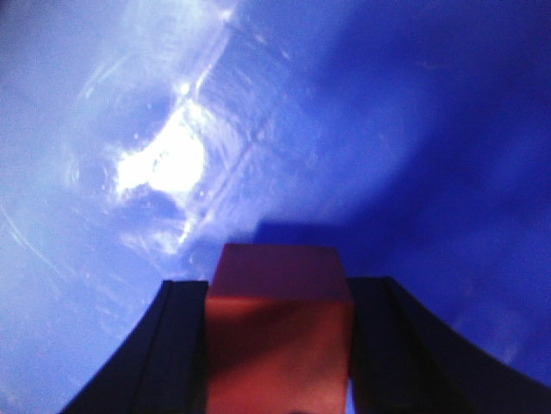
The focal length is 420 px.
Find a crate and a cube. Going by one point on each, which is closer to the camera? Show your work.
Crate: at (173, 164), depth ≈ 16.2 cm
Cube: at (279, 332), depth ≈ 9.3 cm
Comparison: 9.3 < 16.2
Answer: cube
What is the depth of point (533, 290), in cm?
16.2
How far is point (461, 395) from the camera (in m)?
0.064
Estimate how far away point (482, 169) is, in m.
0.160
